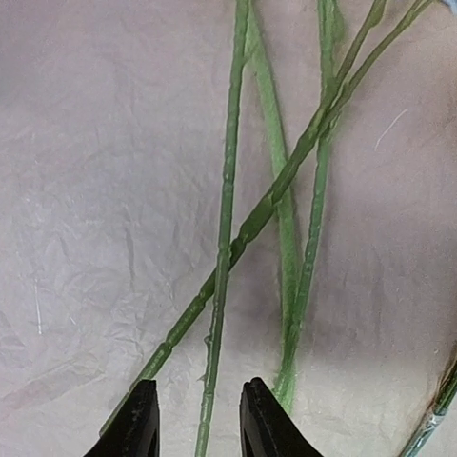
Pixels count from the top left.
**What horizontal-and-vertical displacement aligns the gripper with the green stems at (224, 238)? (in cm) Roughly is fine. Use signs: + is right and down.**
(+1, -2)

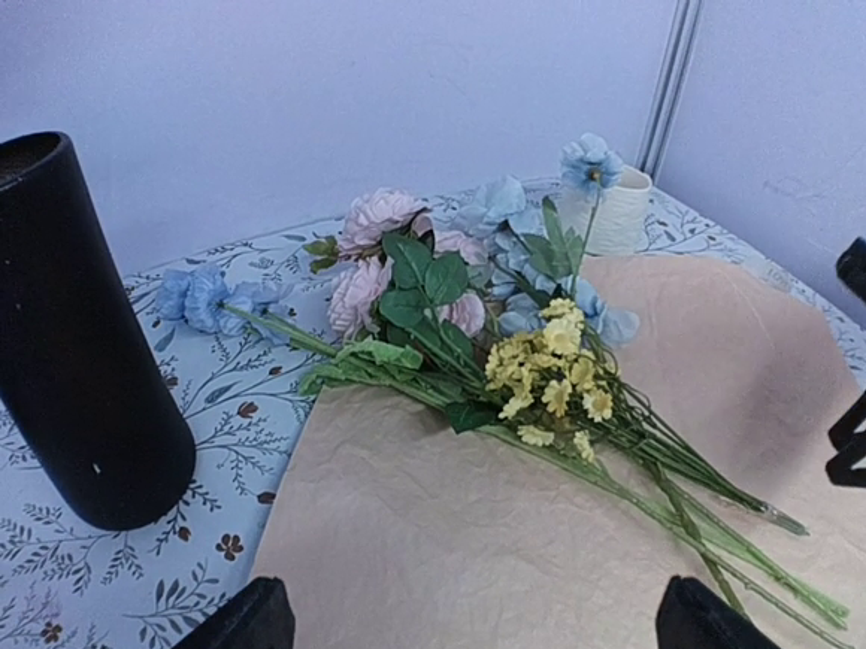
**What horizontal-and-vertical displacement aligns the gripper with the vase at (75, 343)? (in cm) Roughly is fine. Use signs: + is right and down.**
(-17, -2)

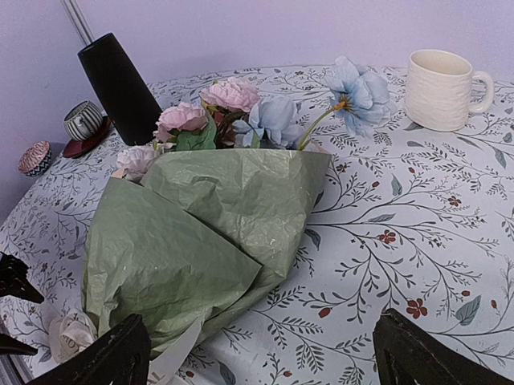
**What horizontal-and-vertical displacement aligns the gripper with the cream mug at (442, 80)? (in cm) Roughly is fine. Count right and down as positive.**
(+22, -10)

